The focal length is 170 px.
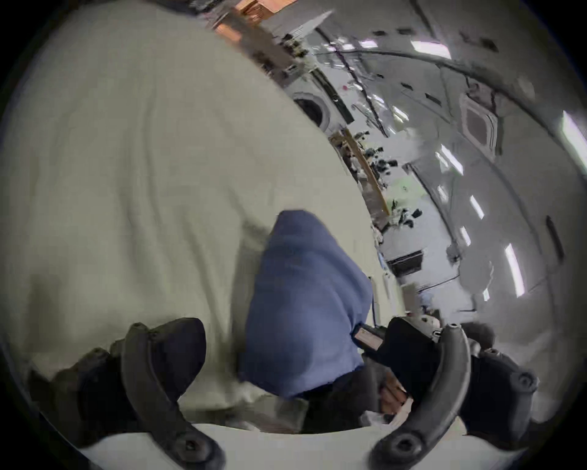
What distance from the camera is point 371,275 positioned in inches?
23.21

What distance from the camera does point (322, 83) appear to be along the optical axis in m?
0.966

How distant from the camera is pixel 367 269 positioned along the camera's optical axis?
0.557 m

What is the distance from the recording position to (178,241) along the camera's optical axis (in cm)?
9.8

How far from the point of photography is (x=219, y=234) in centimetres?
12.9

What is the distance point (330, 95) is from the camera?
1.048m

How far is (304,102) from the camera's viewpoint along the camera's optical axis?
111.3 centimetres

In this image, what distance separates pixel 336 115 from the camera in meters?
1.200

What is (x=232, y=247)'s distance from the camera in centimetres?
13.6

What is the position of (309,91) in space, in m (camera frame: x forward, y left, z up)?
(1.031, -0.120, 1.099)
